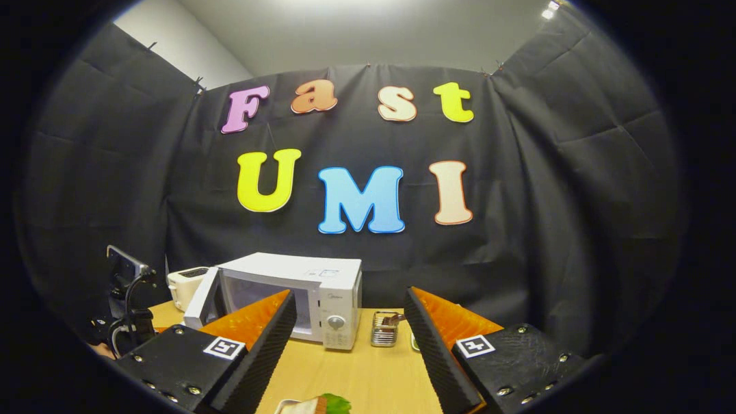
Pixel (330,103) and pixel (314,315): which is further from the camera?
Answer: pixel (330,103)
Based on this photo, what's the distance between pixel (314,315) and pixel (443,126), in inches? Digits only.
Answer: 38.8
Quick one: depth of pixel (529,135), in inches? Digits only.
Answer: 27.9
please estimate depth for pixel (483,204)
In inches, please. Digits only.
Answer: 34.1
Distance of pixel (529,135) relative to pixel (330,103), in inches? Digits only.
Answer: 36.5
